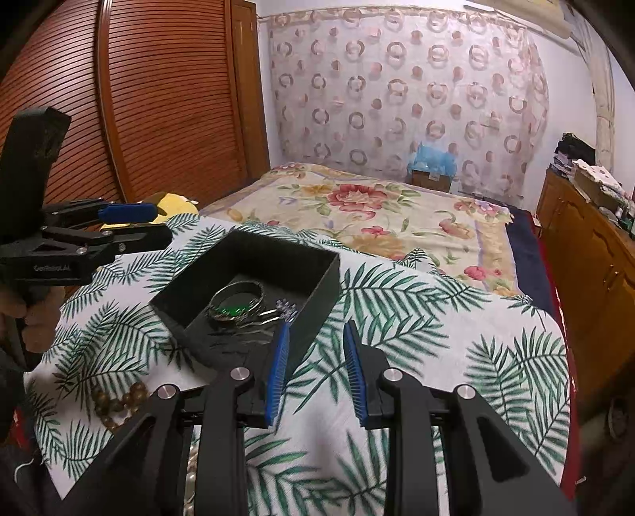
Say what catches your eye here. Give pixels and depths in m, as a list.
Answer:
- patterned curtain (405, 87): 1.380 m
- bed (381, 222): 0.917 m
- slatted wooden wardrobe (151, 95): 0.617 m

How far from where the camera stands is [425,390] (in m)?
0.07

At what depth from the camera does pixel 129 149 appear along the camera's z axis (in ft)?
2.09

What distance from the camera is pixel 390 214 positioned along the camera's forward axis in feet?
3.19

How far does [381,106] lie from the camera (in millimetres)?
1556

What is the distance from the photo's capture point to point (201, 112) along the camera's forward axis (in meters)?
0.88

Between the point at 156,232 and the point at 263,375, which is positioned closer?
the point at 263,375

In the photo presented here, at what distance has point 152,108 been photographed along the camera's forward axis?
652mm

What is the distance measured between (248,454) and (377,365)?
0.13 meters

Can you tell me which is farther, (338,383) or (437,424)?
(338,383)

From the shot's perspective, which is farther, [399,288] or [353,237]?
[353,237]

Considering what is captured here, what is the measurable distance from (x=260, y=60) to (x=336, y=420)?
2470mm

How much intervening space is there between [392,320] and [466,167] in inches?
74.66

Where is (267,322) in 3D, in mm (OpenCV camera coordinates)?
(-46, 52, 226)

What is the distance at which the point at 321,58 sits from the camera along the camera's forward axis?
4.746 feet

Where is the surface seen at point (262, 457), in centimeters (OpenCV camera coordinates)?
(-3.9, 13.5, 13.3)

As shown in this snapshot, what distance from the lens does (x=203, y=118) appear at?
0.91m
